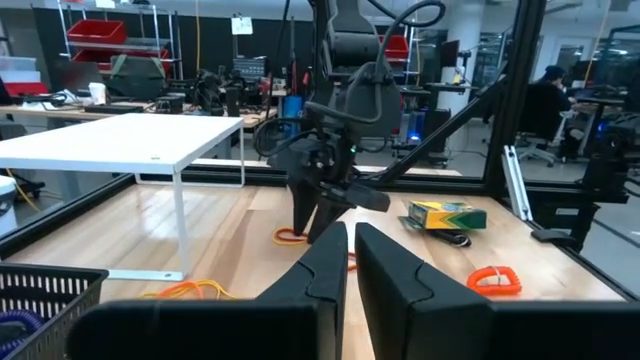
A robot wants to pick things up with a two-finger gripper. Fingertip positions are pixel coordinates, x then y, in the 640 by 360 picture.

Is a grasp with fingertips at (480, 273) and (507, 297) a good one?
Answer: Yes

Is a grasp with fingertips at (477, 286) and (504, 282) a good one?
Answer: No

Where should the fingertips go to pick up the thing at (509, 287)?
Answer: [[462, 272], [490, 300]]

